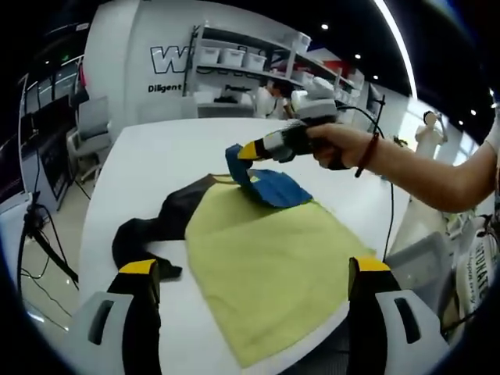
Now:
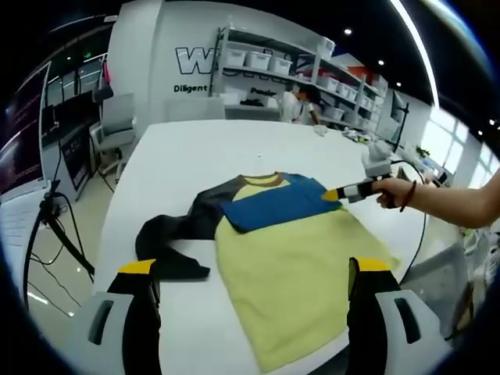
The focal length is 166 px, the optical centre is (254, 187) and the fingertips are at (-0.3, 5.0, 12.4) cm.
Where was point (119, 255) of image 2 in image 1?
[98, 261]
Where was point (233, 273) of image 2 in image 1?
[204, 272]
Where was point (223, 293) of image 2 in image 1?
[196, 291]
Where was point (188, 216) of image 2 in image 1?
[159, 217]
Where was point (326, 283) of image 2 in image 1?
[298, 278]
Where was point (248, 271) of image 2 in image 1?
[220, 269]
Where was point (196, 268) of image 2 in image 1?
[169, 268]
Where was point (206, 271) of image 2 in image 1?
[178, 270]
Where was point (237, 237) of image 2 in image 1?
[207, 236]
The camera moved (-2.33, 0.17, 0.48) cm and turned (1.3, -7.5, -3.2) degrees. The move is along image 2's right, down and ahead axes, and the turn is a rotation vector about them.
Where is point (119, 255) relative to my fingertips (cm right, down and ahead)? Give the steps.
Same point in image 1: (98, 261)
Lens distortion: too large to triangulate
Depth by eye ≈ 20.4 cm
Right of the camera ≈ -24.2 cm
Down from the camera ≈ 12.1 cm
From the fingertips = (right, down, depth) − fingertips = (-24.2, 12.1, 20.4) − (-0.3, 5.0, 12.4) = (-23.9, 7.1, 8.0) cm
Between the fingers? no
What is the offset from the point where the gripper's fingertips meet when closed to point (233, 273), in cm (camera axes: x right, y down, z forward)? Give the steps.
Same point in image 1: (204, 272)
Lens distortion: too large to triangulate
Depth by eye ≈ 23.2 cm
Right of the camera ≈ -3.2 cm
Down from the camera ≈ 13.5 cm
From the fingertips = (right, down, depth) − fingertips = (-3.2, 13.5, 23.2) − (-0.3, 5.0, 12.4) = (-2.9, 8.5, 10.8) cm
Between the fingers? no
